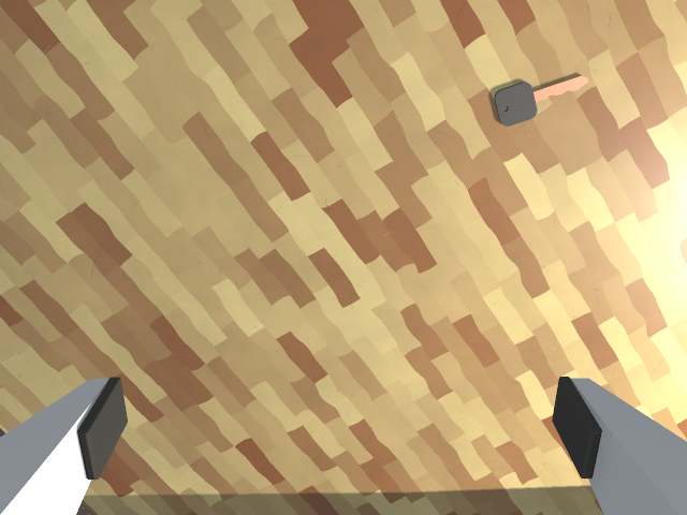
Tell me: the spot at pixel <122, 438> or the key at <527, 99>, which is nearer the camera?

The key at <527, 99> is in front.

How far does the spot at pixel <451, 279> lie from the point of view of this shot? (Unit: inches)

16.7 inches from the camera.

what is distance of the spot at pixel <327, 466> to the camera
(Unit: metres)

Close to 0.491 metres.

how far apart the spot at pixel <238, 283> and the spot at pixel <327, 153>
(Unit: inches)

~4.5 inches

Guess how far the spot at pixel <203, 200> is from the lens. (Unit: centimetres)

Close to 40.4 centimetres.

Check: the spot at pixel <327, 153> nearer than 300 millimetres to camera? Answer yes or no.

no

